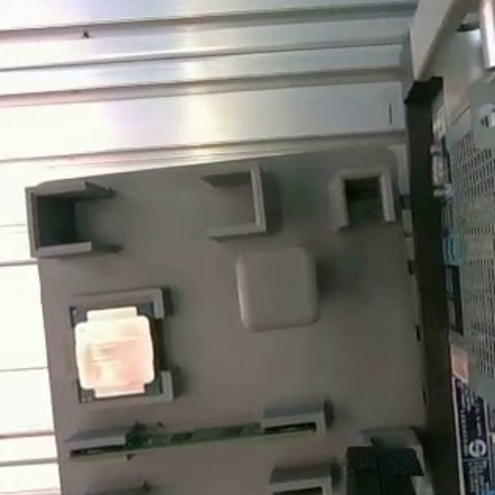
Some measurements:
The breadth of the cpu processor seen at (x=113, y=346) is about 4.3 cm.
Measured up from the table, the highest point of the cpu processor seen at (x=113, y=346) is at 1.9 cm.
